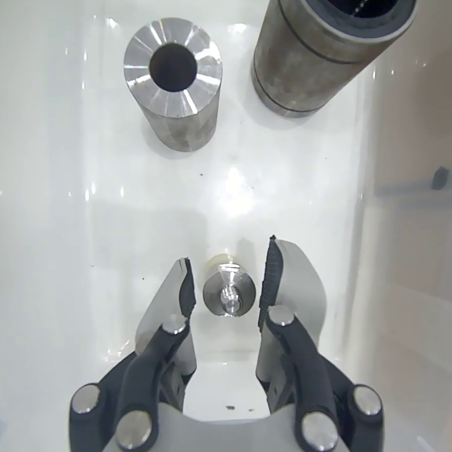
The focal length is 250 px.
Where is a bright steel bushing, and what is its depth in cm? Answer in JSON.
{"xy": [173, 94], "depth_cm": 9.4}
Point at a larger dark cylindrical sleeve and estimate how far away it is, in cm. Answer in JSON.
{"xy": [324, 53], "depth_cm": 8.6}
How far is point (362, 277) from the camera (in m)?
0.164
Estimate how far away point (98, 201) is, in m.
0.141
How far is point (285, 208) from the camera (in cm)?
15.6
